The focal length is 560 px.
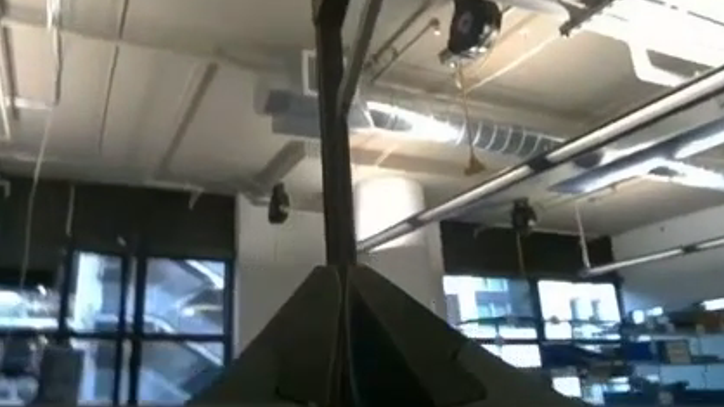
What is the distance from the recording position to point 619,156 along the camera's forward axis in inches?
142.84

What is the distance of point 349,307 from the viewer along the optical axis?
91 mm

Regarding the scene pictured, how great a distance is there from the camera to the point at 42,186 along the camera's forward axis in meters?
4.034

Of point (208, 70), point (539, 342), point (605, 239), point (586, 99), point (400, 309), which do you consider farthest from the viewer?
point (605, 239)

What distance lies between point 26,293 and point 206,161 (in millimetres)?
1587

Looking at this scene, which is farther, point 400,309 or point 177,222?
point 177,222

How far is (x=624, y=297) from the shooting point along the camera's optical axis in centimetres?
535.1

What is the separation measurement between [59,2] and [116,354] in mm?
2463

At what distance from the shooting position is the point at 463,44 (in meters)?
2.575

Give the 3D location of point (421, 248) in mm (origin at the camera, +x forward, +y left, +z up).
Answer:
(4767, -477, -371)

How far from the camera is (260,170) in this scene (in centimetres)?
414.9

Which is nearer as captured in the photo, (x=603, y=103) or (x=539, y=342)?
(x=603, y=103)

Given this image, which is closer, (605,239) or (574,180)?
(574,180)

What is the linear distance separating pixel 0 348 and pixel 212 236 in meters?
1.665

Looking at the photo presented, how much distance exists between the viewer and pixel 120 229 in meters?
4.134

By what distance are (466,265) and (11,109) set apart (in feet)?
12.122

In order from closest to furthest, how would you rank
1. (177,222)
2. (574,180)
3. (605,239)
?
(574,180) < (177,222) < (605,239)

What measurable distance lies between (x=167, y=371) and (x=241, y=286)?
813 mm

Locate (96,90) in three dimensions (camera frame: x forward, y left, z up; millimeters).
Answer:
(3077, 1542, 653)

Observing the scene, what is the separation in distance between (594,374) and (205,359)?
3246mm

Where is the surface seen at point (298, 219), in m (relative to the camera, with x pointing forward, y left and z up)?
(4.610, 0.535, -0.126)

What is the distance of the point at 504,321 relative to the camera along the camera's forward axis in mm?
4927

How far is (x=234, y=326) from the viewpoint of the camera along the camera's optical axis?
414.2 cm
